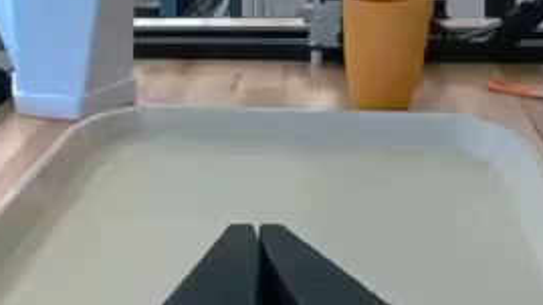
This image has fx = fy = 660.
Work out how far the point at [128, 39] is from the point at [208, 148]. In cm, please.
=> 15.9
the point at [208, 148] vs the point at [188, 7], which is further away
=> point at [188, 7]
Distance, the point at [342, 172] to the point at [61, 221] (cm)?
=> 20.9
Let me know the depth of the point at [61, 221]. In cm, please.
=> 43.7
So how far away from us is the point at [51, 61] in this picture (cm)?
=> 57.7
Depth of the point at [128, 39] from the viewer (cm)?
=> 62.1
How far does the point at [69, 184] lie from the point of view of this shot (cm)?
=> 48.2
